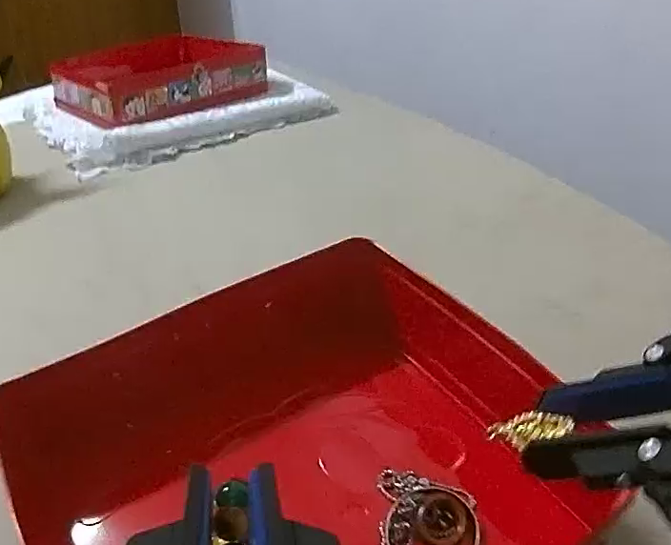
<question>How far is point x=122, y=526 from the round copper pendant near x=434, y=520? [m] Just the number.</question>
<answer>0.162</answer>
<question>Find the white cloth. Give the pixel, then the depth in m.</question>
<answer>x=190, y=130, 0.670 m</answer>
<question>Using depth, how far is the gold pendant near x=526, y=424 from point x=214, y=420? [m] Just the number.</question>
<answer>0.198</answer>
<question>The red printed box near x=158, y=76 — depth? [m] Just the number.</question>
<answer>0.679</answer>
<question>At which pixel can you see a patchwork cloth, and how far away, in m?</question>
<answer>no patchwork cloth visible</answer>
